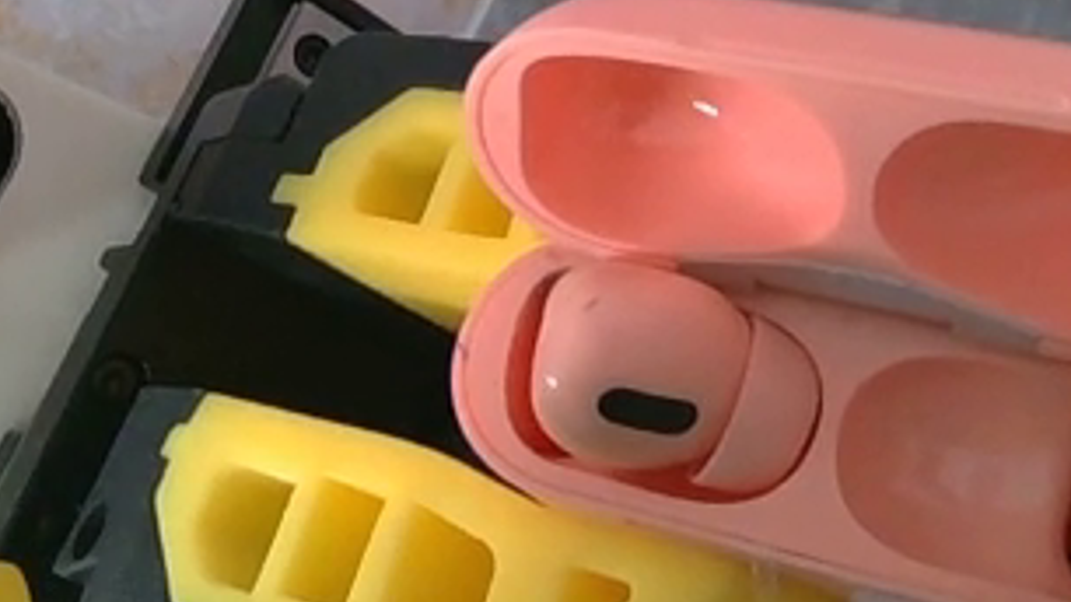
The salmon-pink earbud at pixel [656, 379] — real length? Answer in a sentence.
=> It's 21 millimeters long.
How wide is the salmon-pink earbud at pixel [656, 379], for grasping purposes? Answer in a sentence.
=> My estimate is 14 millimeters.
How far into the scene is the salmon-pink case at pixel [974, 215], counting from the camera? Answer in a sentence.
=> That's 96 millimeters.
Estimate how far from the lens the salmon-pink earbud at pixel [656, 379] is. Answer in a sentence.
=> The camera is 95 millimeters from the salmon-pink earbud at pixel [656, 379].
